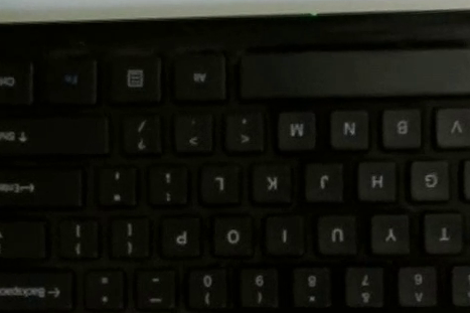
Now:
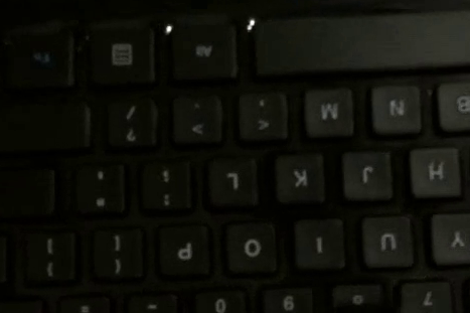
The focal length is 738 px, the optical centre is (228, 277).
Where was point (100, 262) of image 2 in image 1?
[116, 244]
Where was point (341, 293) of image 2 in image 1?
[300, 274]
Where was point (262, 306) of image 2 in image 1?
[239, 282]
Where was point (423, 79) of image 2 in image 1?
[371, 105]
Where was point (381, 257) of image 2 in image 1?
[332, 246]
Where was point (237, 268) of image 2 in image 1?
[220, 251]
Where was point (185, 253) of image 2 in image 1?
[182, 239]
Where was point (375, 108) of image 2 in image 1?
[333, 128]
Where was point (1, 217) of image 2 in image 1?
[40, 207]
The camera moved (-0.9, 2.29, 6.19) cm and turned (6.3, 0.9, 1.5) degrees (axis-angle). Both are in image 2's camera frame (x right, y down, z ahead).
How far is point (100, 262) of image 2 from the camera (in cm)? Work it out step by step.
Same point in image 1: (116, 244)
Lens distortion: small
Without the rotation = (116, 244) rotated by (-6.3, -0.9, -1.5) degrees = (104, 328)
Disparity in y = 328 - 262 = 66 px
Pixels from centre = 328 - 277 = 51 px
Depth = (focal length * move down - pixels from centre * move ahead) / disparity = (738 * 2.29 - 51 * 6.19) / 66 = (1690.02 - 315.69) / 66 = 1374.33 / 66 = 20.8 cm
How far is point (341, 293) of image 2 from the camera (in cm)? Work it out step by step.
Same point in image 1: (300, 274)
Lens distortion: small
Without the rotation = (300, 274) rotated by (-6.3, -0.9, -1.5) degrees = (290, 354)
Disparity in y = 354 - 293 = 61 px
Pixels from centre = 354 - 277 = 77 px
Depth = (focal length * move down - pixels from centre * move ahead) / disparity = (738 * 2.29 - 77 * 6.19) / 61 = (1690.02 - 476.63) / 61 = 1213.39 / 61 = 19.9 cm
